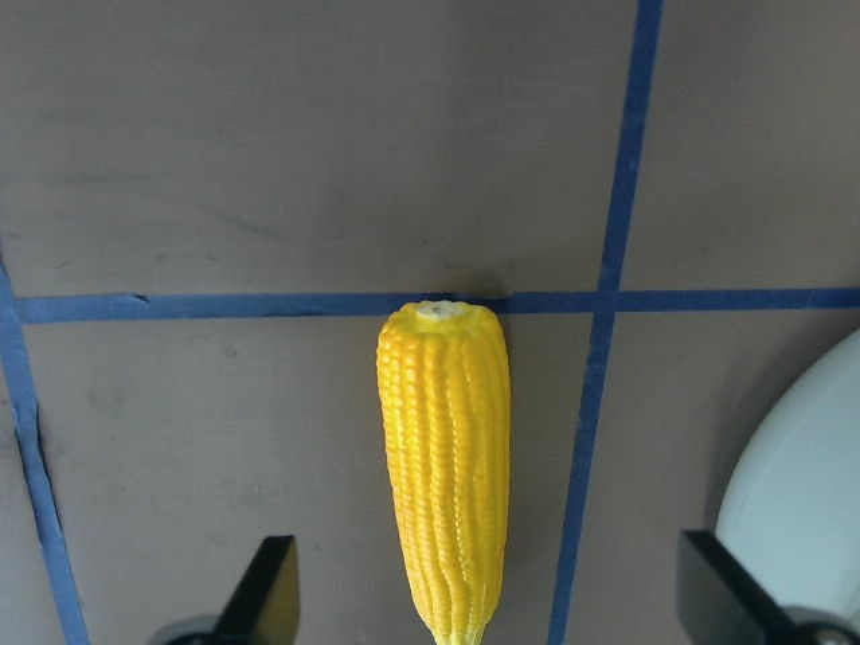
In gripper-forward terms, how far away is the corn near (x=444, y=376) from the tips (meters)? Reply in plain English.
Moving straight along its axis, the tool tip reaches the level of the corn near (x=444, y=376) after 0.065 m.
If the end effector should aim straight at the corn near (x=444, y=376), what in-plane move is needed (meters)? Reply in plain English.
Depth aside, aligning with the corn near (x=444, y=376) needs a move of 0.009 m to the left and 0.032 m up.
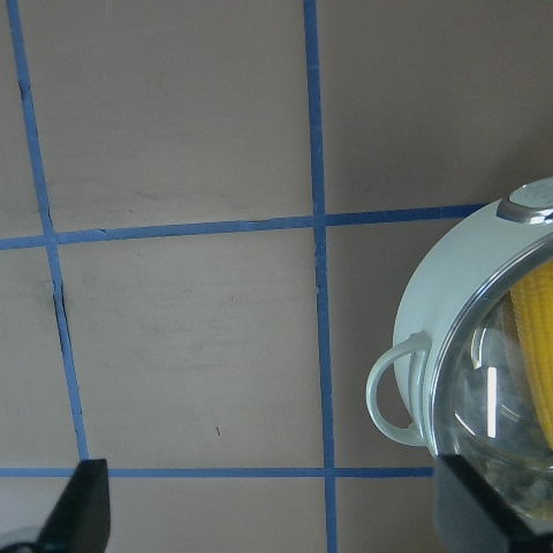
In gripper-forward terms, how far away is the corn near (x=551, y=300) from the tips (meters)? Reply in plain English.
Moving straight along its axis, the tool tip reaches the level of the corn near (x=551, y=300) after 0.194 m.
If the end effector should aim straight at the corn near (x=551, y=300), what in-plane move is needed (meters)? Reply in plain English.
Depth aside, aligning with the corn near (x=551, y=300) needs a move of 0.203 m to the right and 0.023 m up.
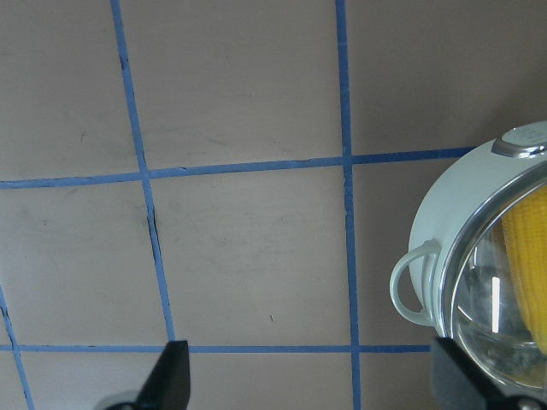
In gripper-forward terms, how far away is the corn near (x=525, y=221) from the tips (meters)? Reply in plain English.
Moving straight along its axis, the tool tip reaches the level of the corn near (x=525, y=221) after 0.185 m.
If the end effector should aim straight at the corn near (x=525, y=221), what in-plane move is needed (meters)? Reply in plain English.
Depth aside, aligning with the corn near (x=525, y=221) needs a move of 0.204 m to the right and 0.025 m up.
